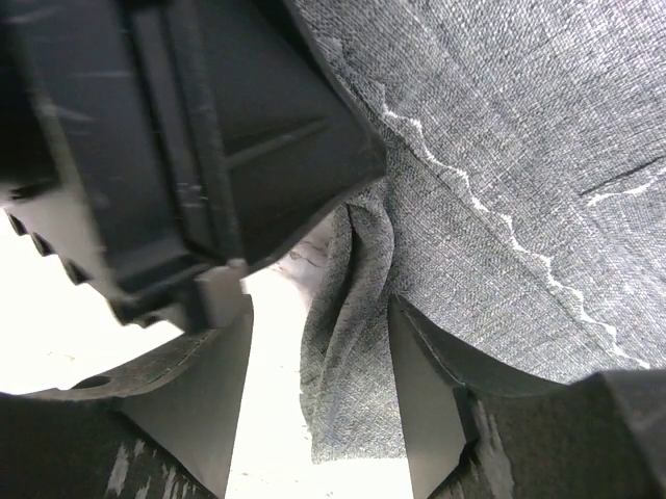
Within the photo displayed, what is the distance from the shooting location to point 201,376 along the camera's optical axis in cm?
9.4

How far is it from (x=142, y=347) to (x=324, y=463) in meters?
0.114

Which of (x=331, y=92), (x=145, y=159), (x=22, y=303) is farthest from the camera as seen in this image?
(x=22, y=303)

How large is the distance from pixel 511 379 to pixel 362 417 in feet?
0.448

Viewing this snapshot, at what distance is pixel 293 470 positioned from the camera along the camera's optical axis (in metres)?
0.226

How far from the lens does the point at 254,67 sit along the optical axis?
88 mm

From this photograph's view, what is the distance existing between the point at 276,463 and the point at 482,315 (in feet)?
0.464

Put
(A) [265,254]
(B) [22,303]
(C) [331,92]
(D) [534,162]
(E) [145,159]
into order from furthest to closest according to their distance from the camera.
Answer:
(B) [22,303] > (D) [534,162] > (C) [331,92] > (A) [265,254] > (E) [145,159]

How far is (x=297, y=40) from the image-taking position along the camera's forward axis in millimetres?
93

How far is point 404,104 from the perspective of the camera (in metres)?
0.129

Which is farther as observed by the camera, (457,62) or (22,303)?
(22,303)

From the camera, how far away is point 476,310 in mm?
171

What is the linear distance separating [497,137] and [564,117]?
0.84 inches

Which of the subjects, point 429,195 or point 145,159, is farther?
point 429,195

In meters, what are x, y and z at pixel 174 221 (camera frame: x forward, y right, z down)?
(0.064, -0.025, -0.005)

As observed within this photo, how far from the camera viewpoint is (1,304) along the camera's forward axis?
7.80 inches

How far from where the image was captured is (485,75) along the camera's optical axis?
12.6 cm

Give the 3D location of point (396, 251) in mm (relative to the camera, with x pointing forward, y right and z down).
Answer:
(158, 24, 0)

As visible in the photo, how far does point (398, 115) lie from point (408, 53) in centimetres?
1.8

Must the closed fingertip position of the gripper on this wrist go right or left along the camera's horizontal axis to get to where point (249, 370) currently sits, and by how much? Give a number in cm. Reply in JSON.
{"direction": "left", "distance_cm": 3.6}

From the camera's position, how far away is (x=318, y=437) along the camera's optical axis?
20.0cm

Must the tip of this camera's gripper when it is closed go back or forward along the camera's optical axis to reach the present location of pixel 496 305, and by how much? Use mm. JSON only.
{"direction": "forward", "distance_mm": 21}

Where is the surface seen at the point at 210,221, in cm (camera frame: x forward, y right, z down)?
(6.8, -2.1, -0.5)

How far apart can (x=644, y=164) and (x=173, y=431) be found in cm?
16.3

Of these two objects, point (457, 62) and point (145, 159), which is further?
point (457, 62)

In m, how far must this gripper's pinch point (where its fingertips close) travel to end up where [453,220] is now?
0.059

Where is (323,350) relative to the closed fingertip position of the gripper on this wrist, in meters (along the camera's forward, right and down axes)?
(0.031, 0.000, 0.024)
